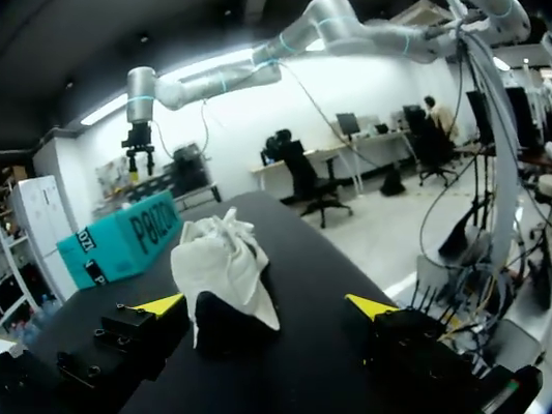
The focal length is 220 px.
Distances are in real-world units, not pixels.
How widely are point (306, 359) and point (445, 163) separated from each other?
3980mm

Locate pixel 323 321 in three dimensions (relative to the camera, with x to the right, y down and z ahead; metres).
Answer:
(0.049, 0.114, 0.195)

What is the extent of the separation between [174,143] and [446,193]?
389.5 cm

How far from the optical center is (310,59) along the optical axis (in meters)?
3.170

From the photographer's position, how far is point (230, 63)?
2.927m

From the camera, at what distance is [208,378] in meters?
0.150

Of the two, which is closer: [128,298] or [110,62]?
[128,298]

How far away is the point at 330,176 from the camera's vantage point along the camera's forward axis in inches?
89.96

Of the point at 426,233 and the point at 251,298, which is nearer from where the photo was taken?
the point at 251,298

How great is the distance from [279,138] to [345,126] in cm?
141.4

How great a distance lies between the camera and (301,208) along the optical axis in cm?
318.8

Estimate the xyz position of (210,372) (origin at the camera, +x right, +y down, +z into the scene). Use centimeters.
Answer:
(-6.1, 15.7, 15.8)

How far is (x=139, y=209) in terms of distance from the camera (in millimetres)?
519

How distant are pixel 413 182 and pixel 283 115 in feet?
7.426

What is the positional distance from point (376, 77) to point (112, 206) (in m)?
5.322

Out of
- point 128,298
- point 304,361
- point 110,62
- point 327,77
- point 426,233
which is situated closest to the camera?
point 304,361

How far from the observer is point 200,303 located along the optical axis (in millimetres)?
152

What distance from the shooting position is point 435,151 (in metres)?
2.741

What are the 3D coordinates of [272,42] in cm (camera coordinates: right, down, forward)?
(-0.4, -59.5, 63.0)

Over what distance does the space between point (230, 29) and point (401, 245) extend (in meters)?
3.572

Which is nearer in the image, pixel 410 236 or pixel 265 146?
pixel 410 236

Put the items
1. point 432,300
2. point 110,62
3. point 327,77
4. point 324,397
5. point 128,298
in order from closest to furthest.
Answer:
point 324,397 < point 128,298 < point 432,300 < point 110,62 < point 327,77

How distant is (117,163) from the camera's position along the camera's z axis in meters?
2.891
